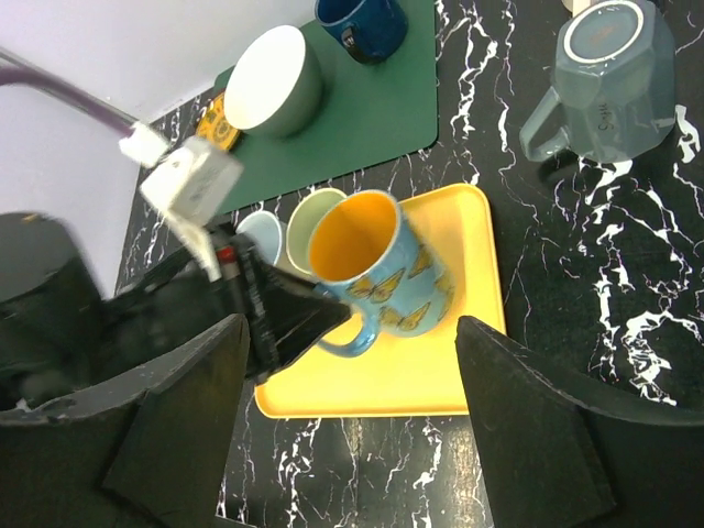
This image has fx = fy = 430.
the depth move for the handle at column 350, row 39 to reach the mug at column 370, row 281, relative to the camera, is closer
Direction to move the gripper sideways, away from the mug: left.
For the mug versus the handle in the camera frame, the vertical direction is down.
